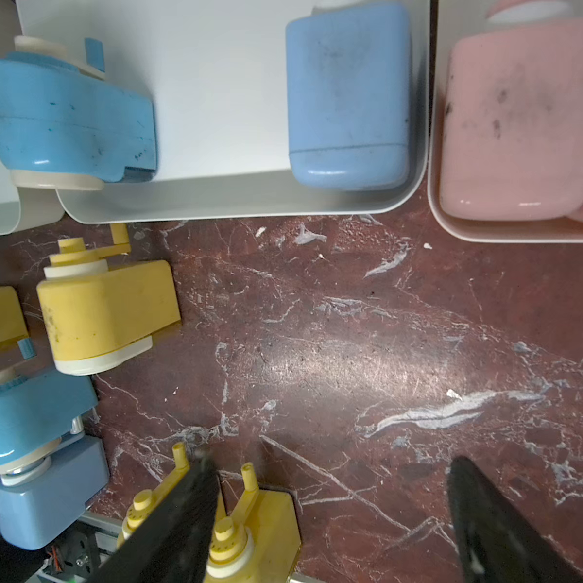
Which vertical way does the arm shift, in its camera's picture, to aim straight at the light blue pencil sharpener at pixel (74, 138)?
up
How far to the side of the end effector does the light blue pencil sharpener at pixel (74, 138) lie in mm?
left by 158 mm
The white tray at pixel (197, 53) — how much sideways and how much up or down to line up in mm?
left by 97 mm; up by 122 mm
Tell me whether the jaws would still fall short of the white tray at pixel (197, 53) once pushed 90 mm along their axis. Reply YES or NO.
YES
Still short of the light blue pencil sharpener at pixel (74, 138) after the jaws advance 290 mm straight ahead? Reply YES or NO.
NO
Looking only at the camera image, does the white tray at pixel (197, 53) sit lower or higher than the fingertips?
higher
